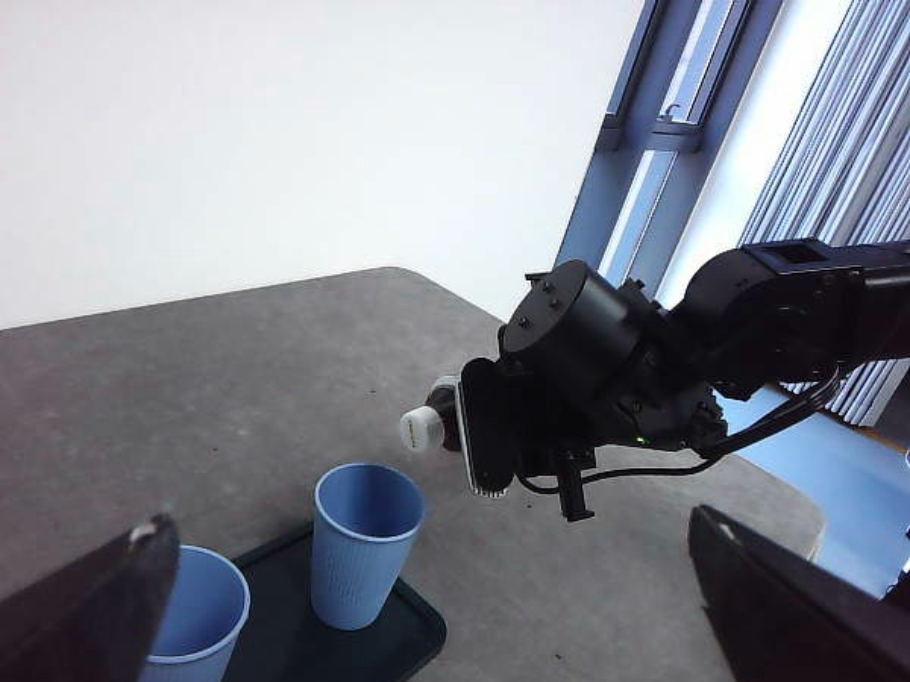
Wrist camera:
[request] How far must you still advance to be level with the blue cup at (369, 519), in millimetres? Tell me briefly.
[reply] About 369 millimetres along the axis.
[request] How big is the sideways gap from the hand to the blue cup at (369, 519), and which way, in millimetres? Tell me briefly.
[reply] Probably 55 millimetres left.
